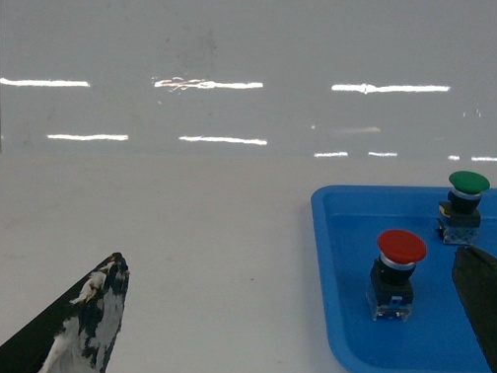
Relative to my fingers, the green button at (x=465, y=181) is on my right.
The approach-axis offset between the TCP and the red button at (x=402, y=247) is 17.0 cm.
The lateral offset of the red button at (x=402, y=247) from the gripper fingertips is 11.0 cm to the right.
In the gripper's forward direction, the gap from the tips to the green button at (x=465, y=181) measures 27.5 cm.
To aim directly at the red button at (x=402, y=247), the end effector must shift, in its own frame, down.
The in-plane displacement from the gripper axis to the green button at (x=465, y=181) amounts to 21.1 cm to the right and 14.5 cm down.
